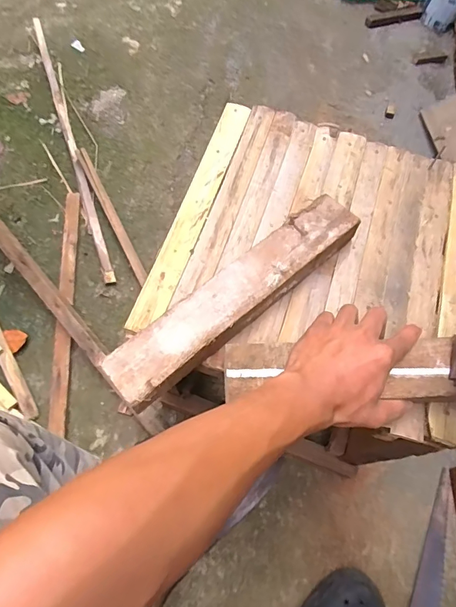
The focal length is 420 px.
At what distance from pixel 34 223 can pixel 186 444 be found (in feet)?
2.877

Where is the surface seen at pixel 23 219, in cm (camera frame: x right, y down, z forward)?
(-47.6, -19.7, 97.1)

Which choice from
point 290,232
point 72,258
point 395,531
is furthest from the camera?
point 72,258

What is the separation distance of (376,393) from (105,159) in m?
0.933

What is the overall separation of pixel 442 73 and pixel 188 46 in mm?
747

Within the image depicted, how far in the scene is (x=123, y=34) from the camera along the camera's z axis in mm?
1258

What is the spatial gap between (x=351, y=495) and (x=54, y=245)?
818 millimetres

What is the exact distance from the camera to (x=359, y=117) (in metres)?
1.130

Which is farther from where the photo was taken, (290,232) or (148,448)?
(290,232)

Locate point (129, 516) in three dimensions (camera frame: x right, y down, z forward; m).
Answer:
(-0.047, 0.101, 0.197)

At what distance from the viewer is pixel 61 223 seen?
38.44 inches

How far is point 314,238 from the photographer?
46.9 cm

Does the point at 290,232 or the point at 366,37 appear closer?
the point at 290,232

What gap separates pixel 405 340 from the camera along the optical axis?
402 millimetres

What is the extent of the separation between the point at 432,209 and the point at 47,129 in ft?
3.224

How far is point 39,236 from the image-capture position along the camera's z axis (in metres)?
0.957

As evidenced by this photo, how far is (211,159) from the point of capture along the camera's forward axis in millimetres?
561

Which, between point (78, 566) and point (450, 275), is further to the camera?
point (450, 275)

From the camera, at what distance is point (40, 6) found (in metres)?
1.307

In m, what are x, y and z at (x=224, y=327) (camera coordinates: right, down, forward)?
(-0.004, 0.024, 0.426)

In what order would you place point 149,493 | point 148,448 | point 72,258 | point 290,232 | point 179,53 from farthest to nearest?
point 179,53, point 72,258, point 290,232, point 148,448, point 149,493

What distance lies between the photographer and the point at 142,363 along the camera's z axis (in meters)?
0.412

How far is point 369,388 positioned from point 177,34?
129.0cm
